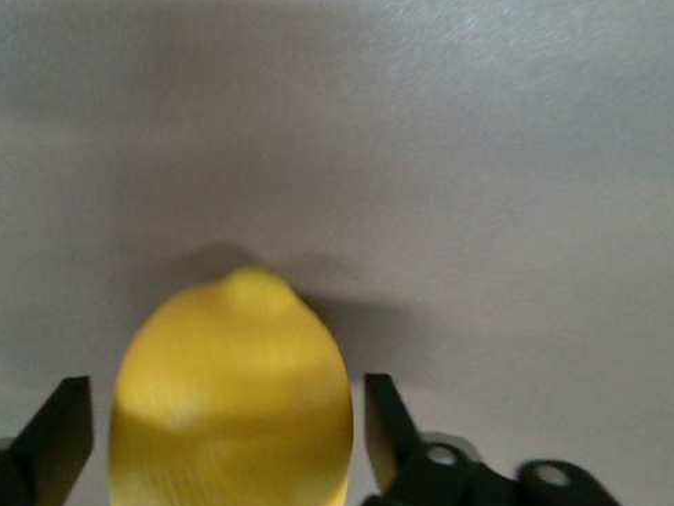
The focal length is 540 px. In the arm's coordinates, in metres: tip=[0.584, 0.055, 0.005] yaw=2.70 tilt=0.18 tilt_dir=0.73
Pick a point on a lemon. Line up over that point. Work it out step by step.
Lemon: pixel (233, 408)
Going straight down, the gripper lands at: (232, 366)
Offset right in the image ≈ 0.006 m
Offset up in the image ≈ 0.023 m, after correcting for the viewing angle (in raw pixels, the point is below the landing spot)
Image right, in the arm's axes = (cos(yaw), sin(yaw)) = (cos(2.70), sin(2.70)) = (-0.904, 0.427)
Image up, in the arm's axes = (-sin(yaw), cos(yaw)) = (-0.427, -0.904)
Move = offset right × image right + offset up × image up = 0.006 × (-0.904, 0.427) + 0.023 × (-0.427, -0.904) = (-0.015, -0.018) m
Target = tip + move = (0.584, 0.055) + (-0.015, -0.018) = (0.569, 0.037) m
Distance to move = √((-0.015)² + (-0.018)²) = 0.023 m
Lined up before the move (within 0.02 m)? 0.023 ≥ 0.02, so no
